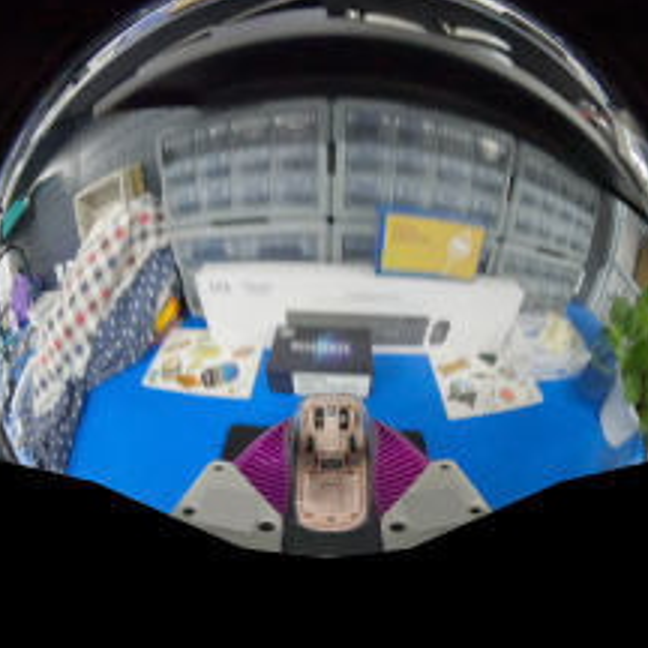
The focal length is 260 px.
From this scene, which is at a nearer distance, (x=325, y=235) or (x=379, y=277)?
(x=379, y=277)

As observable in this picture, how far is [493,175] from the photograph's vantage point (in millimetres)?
289

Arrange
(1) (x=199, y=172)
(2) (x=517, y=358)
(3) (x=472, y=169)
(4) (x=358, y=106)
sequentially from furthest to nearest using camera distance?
(2) (x=517, y=358)
(1) (x=199, y=172)
(3) (x=472, y=169)
(4) (x=358, y=106)

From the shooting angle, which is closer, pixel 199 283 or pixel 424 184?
pixel 424 184

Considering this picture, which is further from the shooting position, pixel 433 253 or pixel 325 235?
pixel 325 235

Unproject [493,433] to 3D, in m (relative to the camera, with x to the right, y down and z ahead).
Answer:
(0.247, 0.162, 0.299)

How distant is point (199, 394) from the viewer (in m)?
0.367

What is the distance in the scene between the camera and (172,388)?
37.2cm

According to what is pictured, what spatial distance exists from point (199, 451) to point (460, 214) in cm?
51.1

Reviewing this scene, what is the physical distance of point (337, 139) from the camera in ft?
0.956

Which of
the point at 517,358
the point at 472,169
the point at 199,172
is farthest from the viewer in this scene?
the point at 517,358

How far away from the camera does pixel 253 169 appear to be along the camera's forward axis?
32.9 centimetres

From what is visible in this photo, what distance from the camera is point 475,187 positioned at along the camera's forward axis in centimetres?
31.0

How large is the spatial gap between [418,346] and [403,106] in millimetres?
380

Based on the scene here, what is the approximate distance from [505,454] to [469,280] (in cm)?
26.5

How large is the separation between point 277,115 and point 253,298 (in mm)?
277

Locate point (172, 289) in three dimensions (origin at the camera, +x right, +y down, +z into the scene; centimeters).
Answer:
(-29.8, -6.7, 45.2)

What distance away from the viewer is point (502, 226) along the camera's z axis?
34.1 cm

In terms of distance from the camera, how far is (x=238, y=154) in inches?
12.30

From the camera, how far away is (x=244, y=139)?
296 mm

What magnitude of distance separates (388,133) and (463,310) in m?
0.289

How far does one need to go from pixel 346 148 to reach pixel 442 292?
0.815ft

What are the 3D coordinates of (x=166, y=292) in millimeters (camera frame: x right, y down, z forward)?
(-301, -59, 434)
